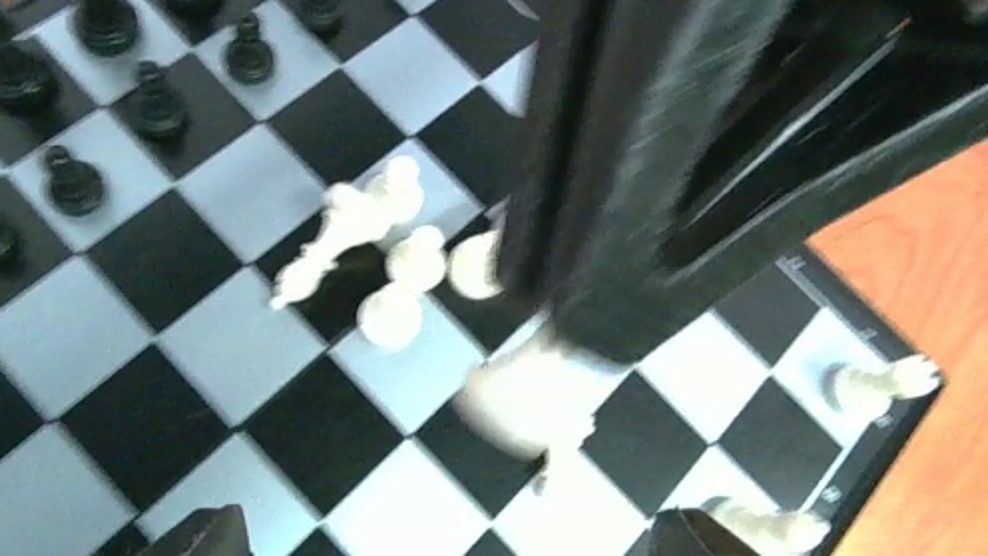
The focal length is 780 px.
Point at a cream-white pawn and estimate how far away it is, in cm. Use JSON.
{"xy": [865, 393], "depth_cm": 22.9}
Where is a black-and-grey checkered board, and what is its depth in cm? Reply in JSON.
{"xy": [50, 411], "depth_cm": 19.4}
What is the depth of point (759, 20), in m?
0.08
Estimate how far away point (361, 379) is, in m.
0.21
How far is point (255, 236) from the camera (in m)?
0.22
